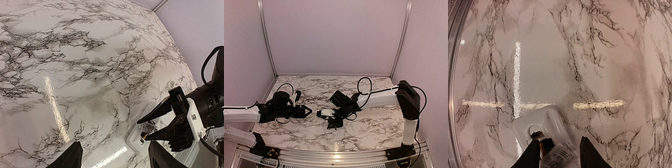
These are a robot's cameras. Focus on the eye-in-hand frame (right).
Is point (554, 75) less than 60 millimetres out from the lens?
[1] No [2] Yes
[1] No

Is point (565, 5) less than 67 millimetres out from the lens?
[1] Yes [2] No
[2] No

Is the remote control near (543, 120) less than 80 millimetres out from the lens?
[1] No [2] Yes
[1] No

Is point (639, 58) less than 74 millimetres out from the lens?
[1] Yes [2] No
[2] No

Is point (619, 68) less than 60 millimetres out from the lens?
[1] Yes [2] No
[2] No

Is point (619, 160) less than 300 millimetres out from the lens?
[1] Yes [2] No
[1] Yes

